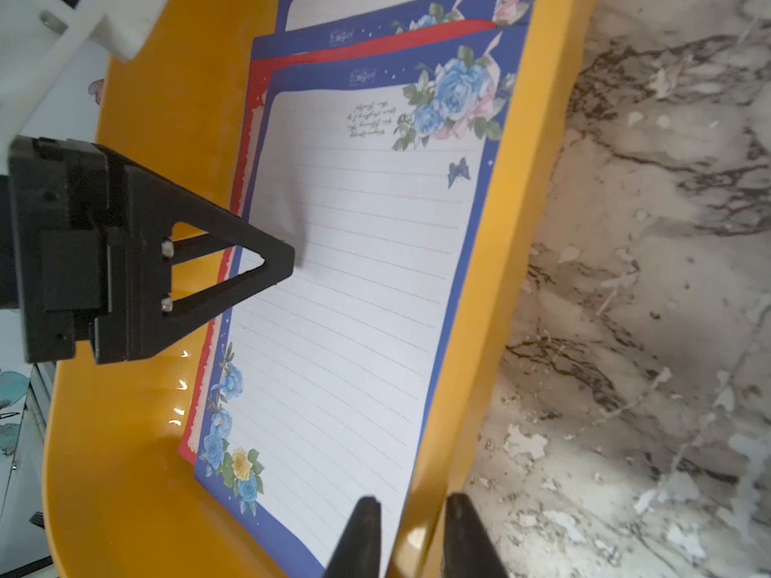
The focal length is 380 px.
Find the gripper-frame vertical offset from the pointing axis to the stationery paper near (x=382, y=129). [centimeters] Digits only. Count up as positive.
7.6
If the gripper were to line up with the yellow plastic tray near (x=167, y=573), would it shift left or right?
left
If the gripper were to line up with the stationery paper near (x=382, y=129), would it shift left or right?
left
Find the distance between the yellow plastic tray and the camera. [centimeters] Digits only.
20.7
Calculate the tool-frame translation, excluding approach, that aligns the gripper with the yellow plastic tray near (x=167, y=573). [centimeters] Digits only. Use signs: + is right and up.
(-12.9, -12.7)
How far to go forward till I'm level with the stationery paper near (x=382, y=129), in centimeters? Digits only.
12.5
